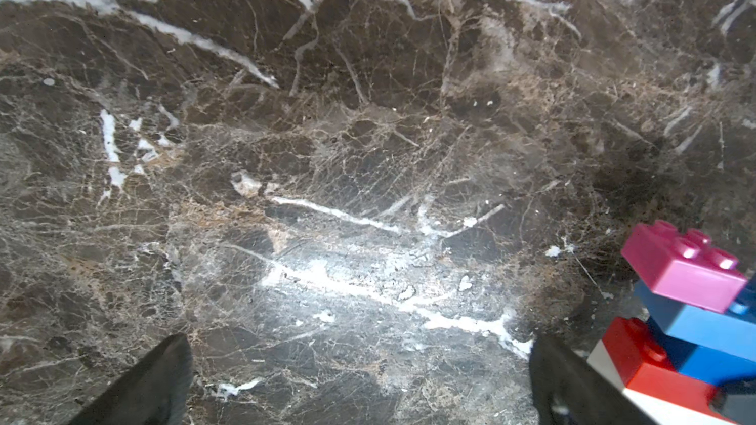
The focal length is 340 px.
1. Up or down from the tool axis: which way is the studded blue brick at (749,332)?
down
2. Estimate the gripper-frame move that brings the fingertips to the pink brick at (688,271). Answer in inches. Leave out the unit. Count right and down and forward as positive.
[+5.8, +0.8, +2.1]
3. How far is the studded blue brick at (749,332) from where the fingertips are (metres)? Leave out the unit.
0.191
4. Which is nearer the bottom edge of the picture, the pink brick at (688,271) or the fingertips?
The fingertips.
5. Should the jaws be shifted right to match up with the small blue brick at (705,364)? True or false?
True.
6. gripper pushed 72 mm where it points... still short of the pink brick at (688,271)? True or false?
False.
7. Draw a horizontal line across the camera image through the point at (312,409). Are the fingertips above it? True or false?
True.
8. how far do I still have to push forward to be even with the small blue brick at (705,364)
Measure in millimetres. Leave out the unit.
48
